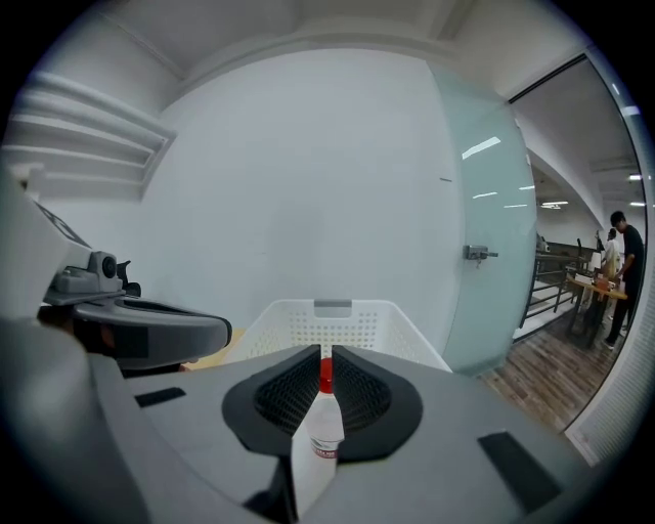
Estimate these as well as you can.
Q1. Compared with the basket, is the spot at (450, 182) closer to the camera? Return a boolean.
A1. False

